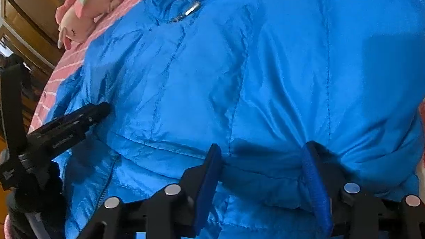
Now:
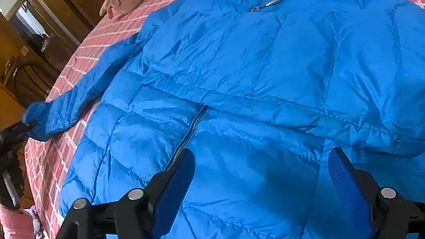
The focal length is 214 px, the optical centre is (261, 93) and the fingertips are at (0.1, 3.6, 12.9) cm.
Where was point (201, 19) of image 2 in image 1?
[115, 45]
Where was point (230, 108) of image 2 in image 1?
[132, 156]
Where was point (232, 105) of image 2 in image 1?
[133, 152]
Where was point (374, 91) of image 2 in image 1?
[291, 125]
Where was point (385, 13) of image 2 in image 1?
out of view
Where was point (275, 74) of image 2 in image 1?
[171, 110]
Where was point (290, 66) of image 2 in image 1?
[187, 94]
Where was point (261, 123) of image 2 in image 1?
[157, 176]
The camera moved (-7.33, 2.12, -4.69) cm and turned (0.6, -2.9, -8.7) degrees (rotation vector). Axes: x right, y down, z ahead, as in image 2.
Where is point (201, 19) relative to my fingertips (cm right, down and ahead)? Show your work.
Same point in image 1: (115, 45)
Lens distortion: too large to triangulate
Estimated depth ≈ 29.5 cm
Right of the camera ≈ -8.9 cm
Down from the camera ≈ -10.9 cm
From the fingertips = (right, down, depth) − fingertips = (-8.9, -10.9, 29.5) − (0.1, 3.6, 12.9) = (-9.0, -14.5, 16.6) cm
Between the fingers? no
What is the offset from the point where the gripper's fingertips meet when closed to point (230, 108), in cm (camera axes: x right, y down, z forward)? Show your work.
Same point in image 1: (132, 156)
Lens distortion: too large to triangulate
Estimated depth ≈ 19.1 cm
Right of the camera = (x − centre x) × depth / focal length = (230 − 261) × 19.1 / 214 = -2.8 cm
Down from the camera = (y − centre y) × depth / focal length = (108 − 93) × 19.1 / 214 = 1.3 cm
From the fingertips = (right, down, depth) − fingertips = (-2.8, 1.3, 19.1) − (0.1, 3.6, 12.9) = (-2.9, -2.3, 6.2) cm
Between the fingers? no
